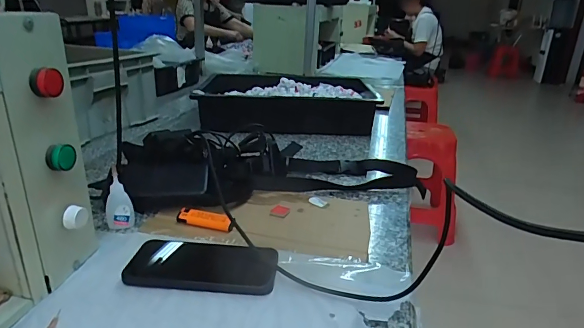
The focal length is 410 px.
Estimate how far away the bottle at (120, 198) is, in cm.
55.5
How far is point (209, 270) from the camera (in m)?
0.459
